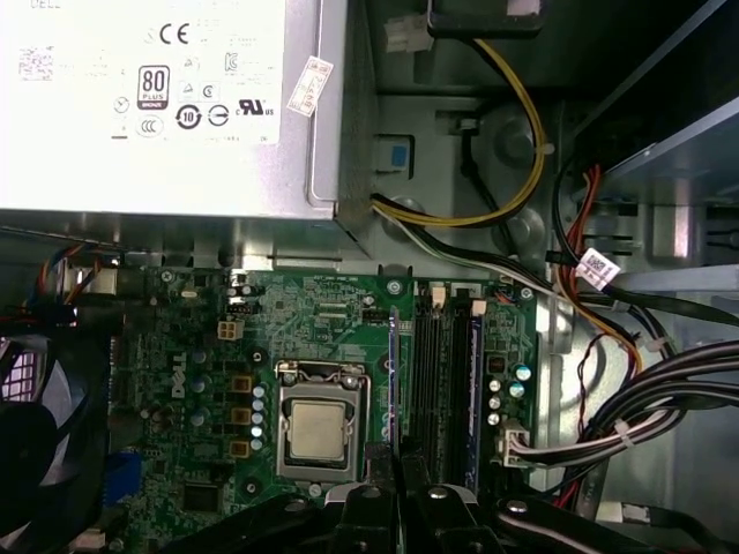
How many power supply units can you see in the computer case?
Just one
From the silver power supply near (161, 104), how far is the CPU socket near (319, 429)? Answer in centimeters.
18.6
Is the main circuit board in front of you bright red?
No, the circuit board is green.
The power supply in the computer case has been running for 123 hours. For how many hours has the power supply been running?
The power supply has been running for 123 hours.
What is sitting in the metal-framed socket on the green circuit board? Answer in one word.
Processor
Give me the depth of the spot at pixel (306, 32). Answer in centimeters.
11.9
